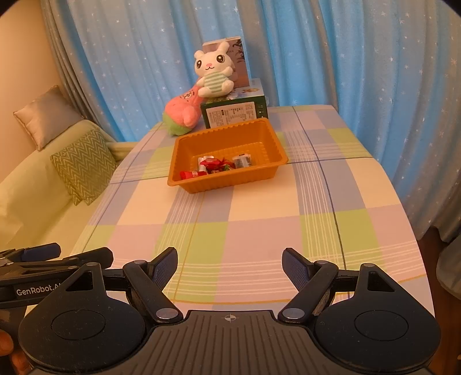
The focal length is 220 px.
- Give your best guess for how wide the orange tray is. (Unit: millimeters) Roughly is fine.
- 275 mm.
- Which of the cushion seen at (85, 166) and the orange tray is at the greater distance from the camera?
- The cushion.
- Given the white plush rabbit and the pink plush, return the one farther from the camera.
- The pink plush.
